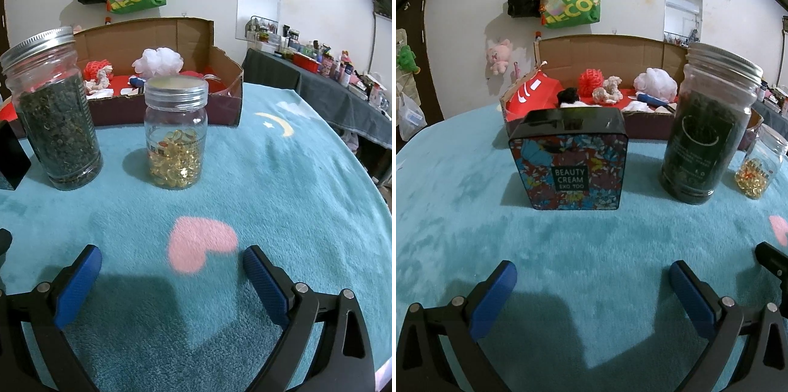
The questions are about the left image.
Let's figure out how wide the pink heart near 200,242 is. (in meters)
Answer:
about 0.042m
Tell me which of the box near 226,92 and the blue cloth near 295,199 sits nearer to the lens.
Answer:
the blue cloth
